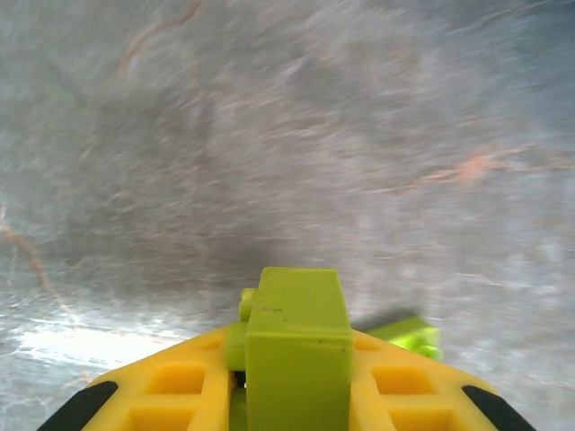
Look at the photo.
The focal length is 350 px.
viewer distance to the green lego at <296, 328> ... 6.3 cm
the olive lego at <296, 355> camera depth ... 6.2 cm
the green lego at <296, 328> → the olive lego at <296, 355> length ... 0.5 cm
